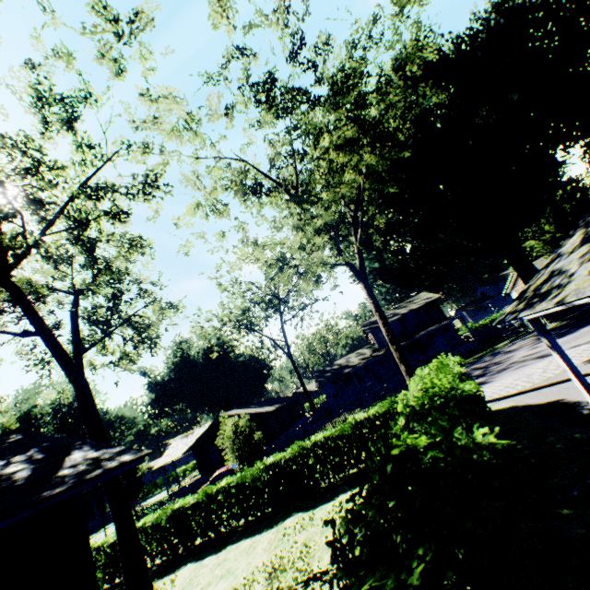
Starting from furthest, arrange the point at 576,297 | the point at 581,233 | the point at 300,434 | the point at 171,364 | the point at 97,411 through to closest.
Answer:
the point at 171,364
the point at 300,434
the point at 97,411
the point at 581,233
the point at 576,297

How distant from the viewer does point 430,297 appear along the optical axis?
42.5m

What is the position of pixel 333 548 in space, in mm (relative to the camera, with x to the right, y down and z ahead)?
(379, 2508, 2924)

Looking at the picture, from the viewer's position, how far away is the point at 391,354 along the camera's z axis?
41656mm

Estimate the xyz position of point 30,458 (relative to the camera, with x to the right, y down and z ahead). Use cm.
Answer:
(-500, 310, 559)

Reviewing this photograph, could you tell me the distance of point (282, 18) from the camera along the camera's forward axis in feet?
40.5

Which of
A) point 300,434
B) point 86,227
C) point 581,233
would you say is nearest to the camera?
point 581,233

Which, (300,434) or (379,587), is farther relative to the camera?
(300,434)

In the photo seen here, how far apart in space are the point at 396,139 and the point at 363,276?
1267 centimetres

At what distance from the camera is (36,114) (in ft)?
36.6

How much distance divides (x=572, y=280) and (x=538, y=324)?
229 centimetres

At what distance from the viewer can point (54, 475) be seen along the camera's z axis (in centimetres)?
443

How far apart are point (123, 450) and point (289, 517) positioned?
10648mm

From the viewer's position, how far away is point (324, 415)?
4631 cm

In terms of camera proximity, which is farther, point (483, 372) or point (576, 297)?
point (483, 372)

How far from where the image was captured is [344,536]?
11.4ft

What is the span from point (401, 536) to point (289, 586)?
816cm

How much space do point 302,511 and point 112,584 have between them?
1157cm

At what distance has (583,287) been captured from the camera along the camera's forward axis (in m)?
5.32

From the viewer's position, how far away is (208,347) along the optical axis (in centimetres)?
6369

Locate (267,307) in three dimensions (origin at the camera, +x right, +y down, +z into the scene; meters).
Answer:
(-4.87, 2.23, 52.84)

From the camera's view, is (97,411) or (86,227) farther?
(86,227)

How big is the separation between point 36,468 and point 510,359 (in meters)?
26.2
